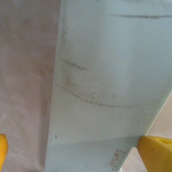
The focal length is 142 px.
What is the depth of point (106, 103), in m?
0.094
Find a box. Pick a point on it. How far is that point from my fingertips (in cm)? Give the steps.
Where the fingertips would meet: pixel (76, 140), depth ≈ 9.3 cm
Box: pixel (115, 71), depth ≈ 8.4 cm
Forward = object depth − fingertip depth = 8.4 − 9.3 = -0.9 cm
Right of the fingertips ≈ 2.3 cm
Down from the fingertips ≈ -4.5 cm
Total distance = √(forward² + right² + down²) = √((-0.9)² + 2.3² + (-4.5)²) = 5.1 cm
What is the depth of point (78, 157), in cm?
12.3
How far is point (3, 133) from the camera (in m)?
0.168
